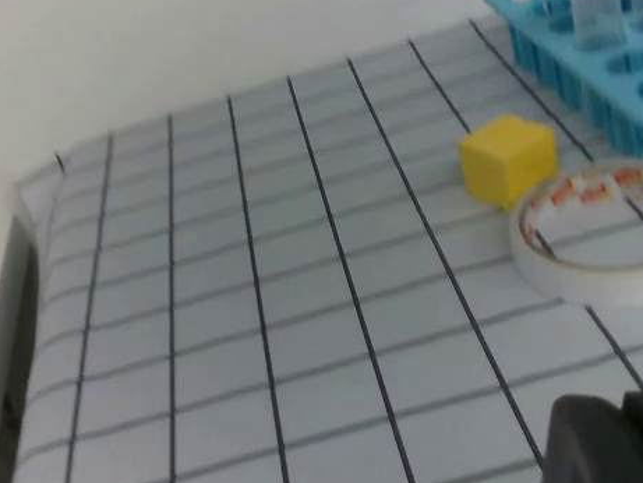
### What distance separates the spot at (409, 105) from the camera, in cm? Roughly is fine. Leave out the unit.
61

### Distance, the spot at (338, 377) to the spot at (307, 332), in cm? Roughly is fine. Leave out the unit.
4

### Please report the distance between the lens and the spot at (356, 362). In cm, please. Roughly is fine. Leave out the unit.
40

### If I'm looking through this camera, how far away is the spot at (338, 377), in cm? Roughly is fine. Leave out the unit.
40

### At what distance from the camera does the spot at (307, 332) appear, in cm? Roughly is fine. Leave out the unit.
43

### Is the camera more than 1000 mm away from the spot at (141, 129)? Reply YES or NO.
NO

